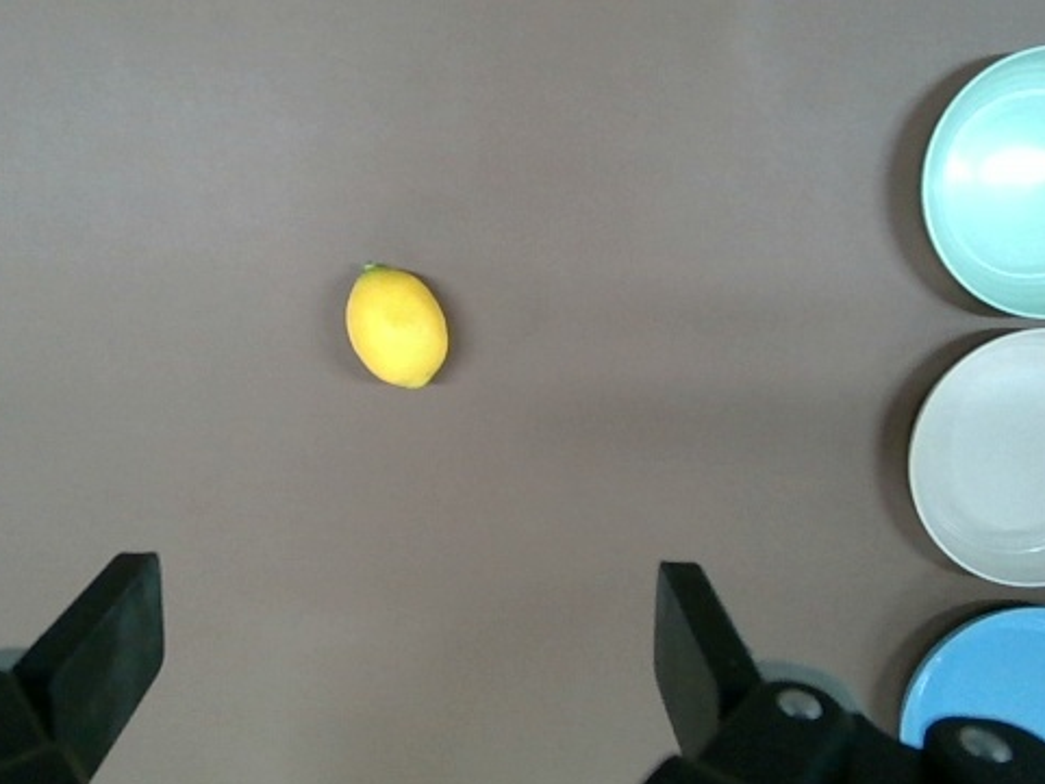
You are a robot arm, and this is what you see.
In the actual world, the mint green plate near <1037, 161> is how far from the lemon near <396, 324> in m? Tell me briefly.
Approximately 0.490m.
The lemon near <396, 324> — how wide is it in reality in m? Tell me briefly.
About 0.068m across.
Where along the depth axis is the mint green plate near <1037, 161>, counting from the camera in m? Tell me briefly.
Roughly 0.622m from the viewpoint.
